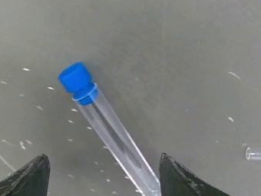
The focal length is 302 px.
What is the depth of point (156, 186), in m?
0.175
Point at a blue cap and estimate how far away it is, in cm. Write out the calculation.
Pixel: (75, 78)
Endpoints: (68, 67), (92, 101)
Span in the image = √((92 - 68)² + (101 - 67)²) = 42 px
Physical span ≈ 1.9 cm
Depth = focal length · physical span / span in the image = 302 · 1.9 / 42 = 13.7 cm
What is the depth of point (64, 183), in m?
0.173
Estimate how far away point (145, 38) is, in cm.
13.3
